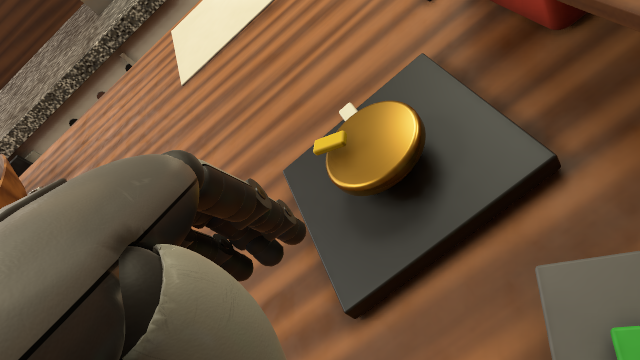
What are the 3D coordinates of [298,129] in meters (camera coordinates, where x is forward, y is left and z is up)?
(0.443, 0.022, 0.051)

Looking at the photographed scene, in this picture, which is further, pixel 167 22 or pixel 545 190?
pixel 167 22

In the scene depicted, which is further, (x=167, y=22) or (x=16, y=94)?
(x=16, y=94)

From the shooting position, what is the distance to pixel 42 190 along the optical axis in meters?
0.079

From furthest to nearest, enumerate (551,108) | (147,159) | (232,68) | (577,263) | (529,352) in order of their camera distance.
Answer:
(232,68) > (551,108) > (529,352) > (577,263) > (147,159)

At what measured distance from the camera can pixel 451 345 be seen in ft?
0.807

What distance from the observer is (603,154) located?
25.2cm

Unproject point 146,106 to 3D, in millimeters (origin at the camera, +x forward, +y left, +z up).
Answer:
(737, 290, 123)

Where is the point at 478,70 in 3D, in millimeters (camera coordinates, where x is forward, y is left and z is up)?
(343, -123, 85)

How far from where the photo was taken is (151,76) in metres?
0.805

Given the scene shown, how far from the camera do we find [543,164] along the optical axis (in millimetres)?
255

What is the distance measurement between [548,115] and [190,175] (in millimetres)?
257

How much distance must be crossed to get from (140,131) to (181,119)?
110 mm

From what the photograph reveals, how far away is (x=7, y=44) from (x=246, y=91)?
2087 mm

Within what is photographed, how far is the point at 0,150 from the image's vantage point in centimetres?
134.6

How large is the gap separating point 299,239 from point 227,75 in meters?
0.479

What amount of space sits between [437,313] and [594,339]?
0.092 meters

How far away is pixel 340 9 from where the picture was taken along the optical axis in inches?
20.57

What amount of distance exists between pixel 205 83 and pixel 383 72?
326 millimetres

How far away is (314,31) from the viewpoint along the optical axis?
0.532 metres

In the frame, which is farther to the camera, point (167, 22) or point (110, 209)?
point (167, 22)

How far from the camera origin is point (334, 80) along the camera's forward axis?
45.1 cm

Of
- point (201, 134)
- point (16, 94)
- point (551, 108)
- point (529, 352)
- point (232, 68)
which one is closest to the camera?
point (529, 352)
